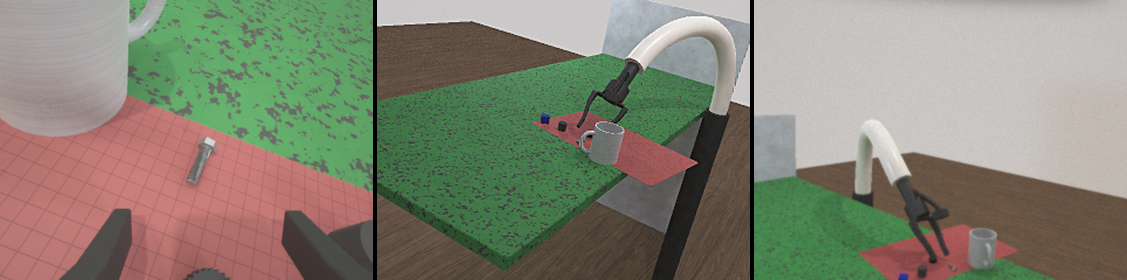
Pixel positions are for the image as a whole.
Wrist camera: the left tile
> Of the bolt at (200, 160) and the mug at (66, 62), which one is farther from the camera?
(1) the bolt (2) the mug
1
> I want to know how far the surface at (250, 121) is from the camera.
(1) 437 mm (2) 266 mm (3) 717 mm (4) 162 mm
4
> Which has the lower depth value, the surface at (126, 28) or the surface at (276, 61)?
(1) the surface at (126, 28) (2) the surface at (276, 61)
1
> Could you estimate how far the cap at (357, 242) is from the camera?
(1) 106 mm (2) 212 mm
1
